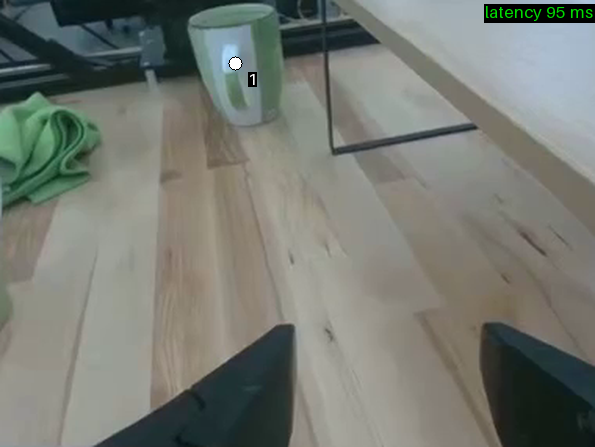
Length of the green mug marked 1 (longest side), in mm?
128 millimetres
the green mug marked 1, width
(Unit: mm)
84 millimetres
